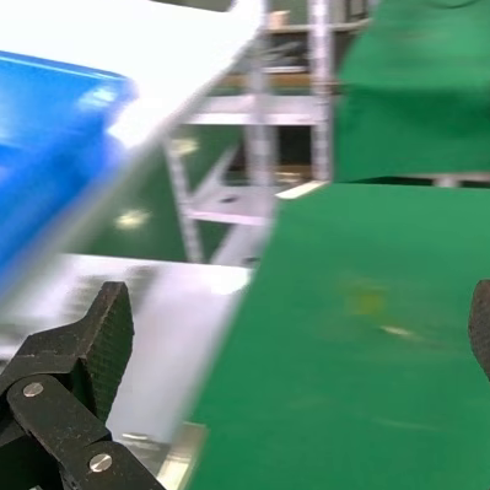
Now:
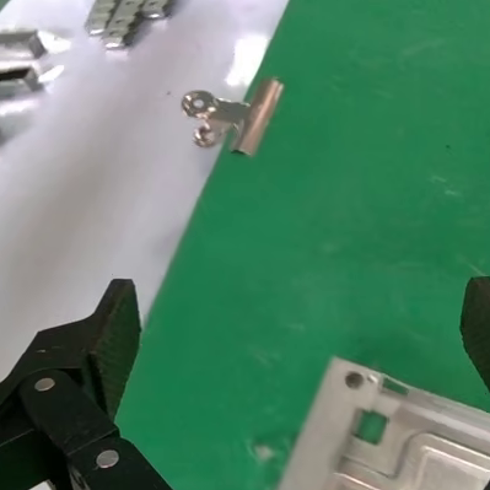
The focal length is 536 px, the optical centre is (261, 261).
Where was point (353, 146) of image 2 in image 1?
[251, 484]
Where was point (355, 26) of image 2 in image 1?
[267, 372]
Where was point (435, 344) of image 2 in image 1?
out of view
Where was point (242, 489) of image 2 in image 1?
out of view
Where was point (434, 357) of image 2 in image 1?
out of view
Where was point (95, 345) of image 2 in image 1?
on the gripper
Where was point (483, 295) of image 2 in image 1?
on the gripper
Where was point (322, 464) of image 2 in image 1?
out of view
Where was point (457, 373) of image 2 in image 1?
out of view
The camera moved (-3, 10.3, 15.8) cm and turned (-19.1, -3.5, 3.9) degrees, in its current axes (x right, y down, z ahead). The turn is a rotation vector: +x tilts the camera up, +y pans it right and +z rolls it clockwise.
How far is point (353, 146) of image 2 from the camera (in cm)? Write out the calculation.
Match in image 1: (251, 484)
Lens distortion: small
With the camera's turn undone = (251, 484) rotated by (19.1, 3.5, -3.9) degrees = (292, 293)
Shift in y = 293 - 146 = 147 px
Pixels from centre = 293 - 261 = 32 px
Depth = (focal length × move down - pixels from centre × move ahead) / shift = (536 × 10.3 - 32 × 15.8) / 147 = (5520.8 - 505.6) / 147 = 5015.2 / 147 = 34.1 cm
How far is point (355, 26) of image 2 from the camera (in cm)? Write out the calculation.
Match in image 1: (267, 372)
Lens distortion: small
With the camera's turn undone = (267, 372) rotated by (19.1, 3.5, -3.9) degrees = (301, 190)
Shift in y = 190 - 26 = 164 px
Pixels from centre = 190 - 261 = -71 px
Depth = (focal length × move down - pixels from centre × move ahead) / shift = (536 × 10.3 - (-71) × 15.8) / 164 = (5520.8 - (-1121.8)) / 164 = 6642.6 / 164 = 40.5 cm
